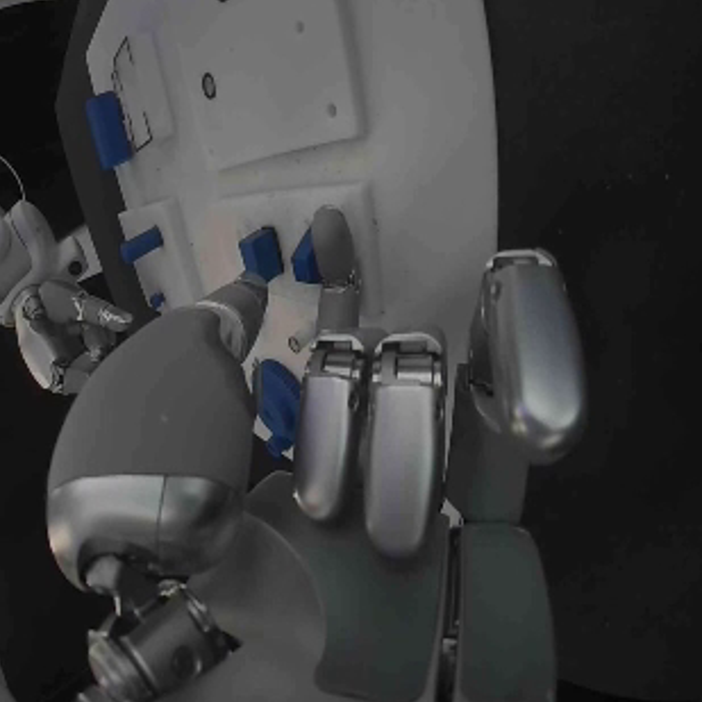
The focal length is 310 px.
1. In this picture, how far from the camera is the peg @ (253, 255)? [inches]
Close to 6 in.
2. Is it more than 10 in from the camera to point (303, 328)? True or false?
false
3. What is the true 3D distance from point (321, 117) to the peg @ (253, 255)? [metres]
Just about 0.06 m.
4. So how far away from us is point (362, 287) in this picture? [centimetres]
Somewhere near 14 cm.
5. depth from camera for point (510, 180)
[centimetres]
It's about 10 cm away.
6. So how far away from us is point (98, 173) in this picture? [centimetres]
That's 32 cm.
